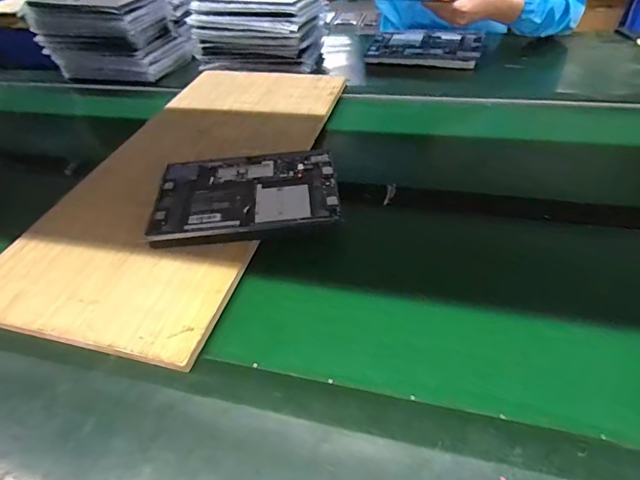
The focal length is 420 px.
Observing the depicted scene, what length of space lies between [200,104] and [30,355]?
0.579 meters

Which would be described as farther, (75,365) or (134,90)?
(134,90)

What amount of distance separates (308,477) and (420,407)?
12.2cm

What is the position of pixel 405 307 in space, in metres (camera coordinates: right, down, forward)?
(0.104, 0.082, 0.511)

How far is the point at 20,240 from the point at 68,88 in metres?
0.640

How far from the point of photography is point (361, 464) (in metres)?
0.364

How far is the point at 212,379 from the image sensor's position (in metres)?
0.435

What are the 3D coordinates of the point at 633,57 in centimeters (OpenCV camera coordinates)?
(72.2, -41.7, 99.5)

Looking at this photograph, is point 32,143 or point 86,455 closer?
point 86,455

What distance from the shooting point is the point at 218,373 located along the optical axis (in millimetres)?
441

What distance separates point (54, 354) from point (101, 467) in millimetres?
144

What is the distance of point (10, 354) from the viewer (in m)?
0.466

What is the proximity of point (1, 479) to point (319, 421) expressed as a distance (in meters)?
0.311

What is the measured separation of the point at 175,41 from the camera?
3.496 feet

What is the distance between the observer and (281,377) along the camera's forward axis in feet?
1.422

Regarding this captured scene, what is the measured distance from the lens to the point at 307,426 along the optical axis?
0.389m

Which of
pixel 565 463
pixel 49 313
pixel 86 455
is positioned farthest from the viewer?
pixel 49 313

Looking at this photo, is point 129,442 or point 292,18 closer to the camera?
point 129,442

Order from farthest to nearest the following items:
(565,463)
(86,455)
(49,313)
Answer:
(49,313) > (86,455) > (565,463)

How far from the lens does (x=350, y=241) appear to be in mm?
600

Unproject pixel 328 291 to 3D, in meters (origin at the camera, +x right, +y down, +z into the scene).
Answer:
(0.010, 0.064, 0.517)

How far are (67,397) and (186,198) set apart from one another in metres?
0.281

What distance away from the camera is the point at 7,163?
94.1 centimetres
